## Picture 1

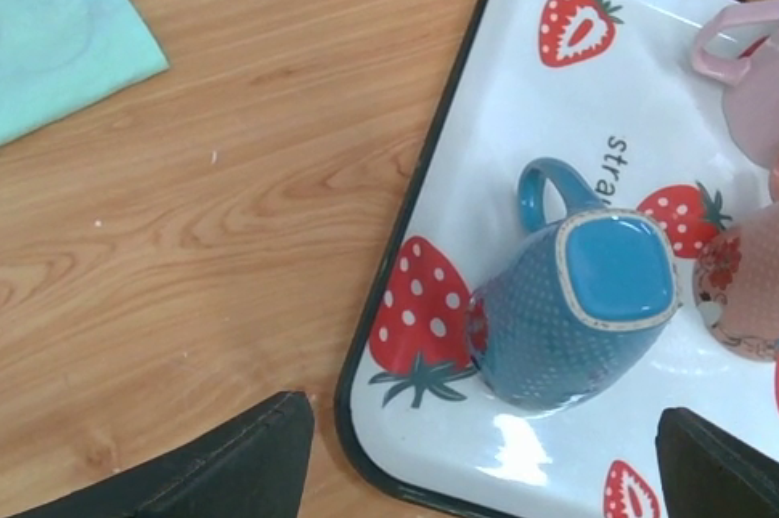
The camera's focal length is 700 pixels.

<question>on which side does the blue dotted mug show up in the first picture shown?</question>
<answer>Right</answer>
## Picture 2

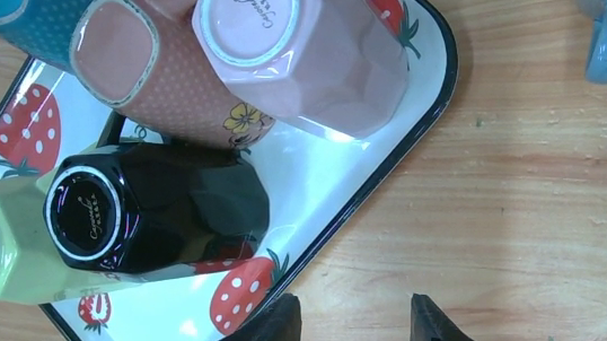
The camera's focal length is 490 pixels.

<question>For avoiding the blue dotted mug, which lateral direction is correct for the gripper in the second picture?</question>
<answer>Right</answer>
